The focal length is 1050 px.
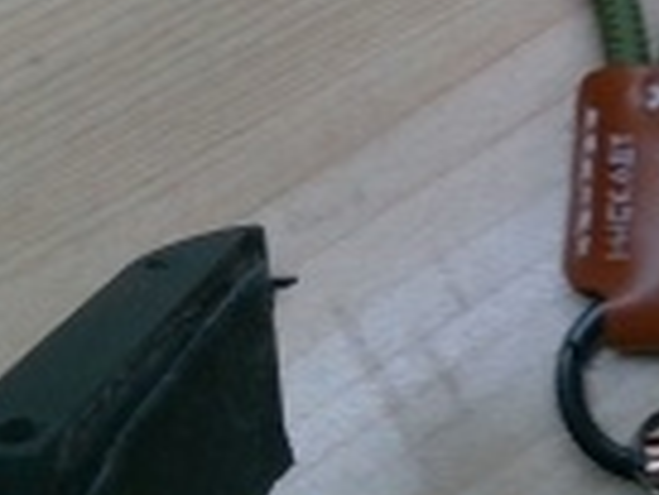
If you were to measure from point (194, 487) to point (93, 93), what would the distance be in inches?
3.99

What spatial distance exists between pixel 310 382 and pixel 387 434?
0.01 metres

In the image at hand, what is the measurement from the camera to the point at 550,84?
0.15 metres

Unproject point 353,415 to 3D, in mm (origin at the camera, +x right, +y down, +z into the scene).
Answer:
(4, 24, 152)

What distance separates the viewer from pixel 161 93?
0.560 ft

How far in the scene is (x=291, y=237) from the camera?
0.526 feet

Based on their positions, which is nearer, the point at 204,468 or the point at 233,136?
the point at 204,468

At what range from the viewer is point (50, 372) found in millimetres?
76

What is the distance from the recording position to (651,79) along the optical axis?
0.14m

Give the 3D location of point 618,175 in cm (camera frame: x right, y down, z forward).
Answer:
(4.0, -1.0, 14.0)

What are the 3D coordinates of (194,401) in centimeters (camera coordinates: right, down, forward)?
(-1.0, 1.2, 8.4)

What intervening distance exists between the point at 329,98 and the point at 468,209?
28 millimetres

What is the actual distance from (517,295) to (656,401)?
0.082 feet

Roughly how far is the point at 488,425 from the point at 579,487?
15 mm

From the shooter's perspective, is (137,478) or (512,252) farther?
(512,252)

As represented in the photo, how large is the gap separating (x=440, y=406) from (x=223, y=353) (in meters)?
0.07

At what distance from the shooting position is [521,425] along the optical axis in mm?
146

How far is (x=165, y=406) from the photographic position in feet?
0.26

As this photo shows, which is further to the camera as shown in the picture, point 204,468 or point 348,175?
point 348,175

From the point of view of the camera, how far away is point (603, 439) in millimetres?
138

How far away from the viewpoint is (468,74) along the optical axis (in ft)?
0.52
